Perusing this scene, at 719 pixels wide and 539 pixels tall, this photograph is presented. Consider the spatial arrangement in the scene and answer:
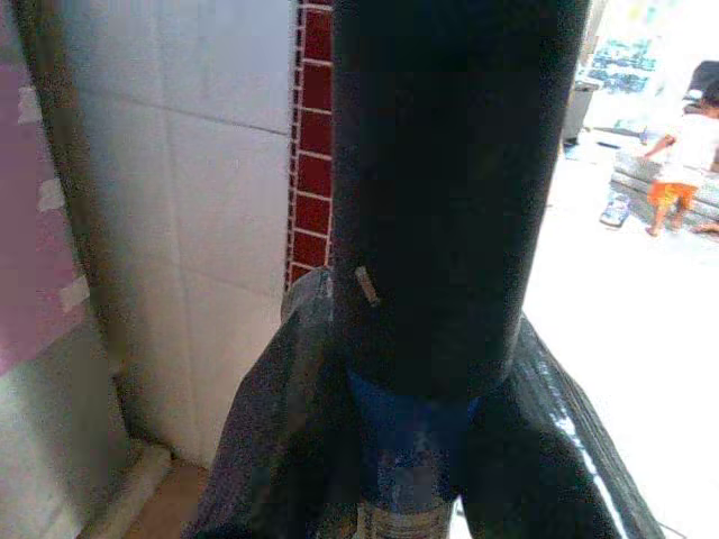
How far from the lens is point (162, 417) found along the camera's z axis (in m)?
0.867

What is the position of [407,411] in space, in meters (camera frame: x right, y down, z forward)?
(0.006, 0.019, 0.060)

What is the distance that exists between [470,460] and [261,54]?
464 millimetres

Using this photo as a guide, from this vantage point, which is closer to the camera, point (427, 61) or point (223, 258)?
point (427, 61)

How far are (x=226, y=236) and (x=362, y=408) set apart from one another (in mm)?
554

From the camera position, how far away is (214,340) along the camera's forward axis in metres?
0.706

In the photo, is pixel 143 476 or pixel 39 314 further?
pixel 143 476

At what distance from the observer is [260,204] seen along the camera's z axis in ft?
1.784

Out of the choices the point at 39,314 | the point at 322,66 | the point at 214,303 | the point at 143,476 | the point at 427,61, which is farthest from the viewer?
the point at 143,476

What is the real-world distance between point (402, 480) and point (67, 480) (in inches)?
31.30

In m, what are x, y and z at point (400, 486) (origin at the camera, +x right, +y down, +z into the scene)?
(0.006, 0.033, 0.067)

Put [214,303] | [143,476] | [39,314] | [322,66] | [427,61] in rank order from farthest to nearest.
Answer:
[143,476] > [214,303] > [39,314] > [322,66] > [427,61]

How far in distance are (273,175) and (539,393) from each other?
48.5 centimetres

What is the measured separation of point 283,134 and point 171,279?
1.020ft

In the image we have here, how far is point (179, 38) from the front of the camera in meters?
0.479

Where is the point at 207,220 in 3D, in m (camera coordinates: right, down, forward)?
(-0.192, -0.053, 0.587)

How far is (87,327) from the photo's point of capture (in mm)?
622

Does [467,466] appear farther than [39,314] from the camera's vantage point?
No

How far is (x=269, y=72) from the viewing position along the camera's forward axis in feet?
1.504

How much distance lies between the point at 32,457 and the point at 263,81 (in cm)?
55.3

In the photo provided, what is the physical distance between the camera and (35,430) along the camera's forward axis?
583mm

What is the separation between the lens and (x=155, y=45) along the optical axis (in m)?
0.493

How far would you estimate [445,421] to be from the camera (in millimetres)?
61
